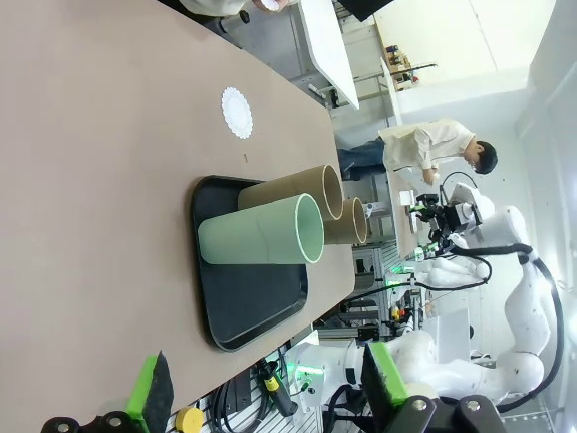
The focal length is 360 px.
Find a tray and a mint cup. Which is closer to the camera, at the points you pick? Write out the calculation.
Tray: at (251, 311), depth ≈ 59.3 cm
Mint cup: at (262, 242), depth ≈ 43.6 cm
Depths: 43.6 < 59.3
Closer to the camera: mint cup
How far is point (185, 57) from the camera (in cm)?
52.9
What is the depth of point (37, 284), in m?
0.295
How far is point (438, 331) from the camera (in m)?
2.284
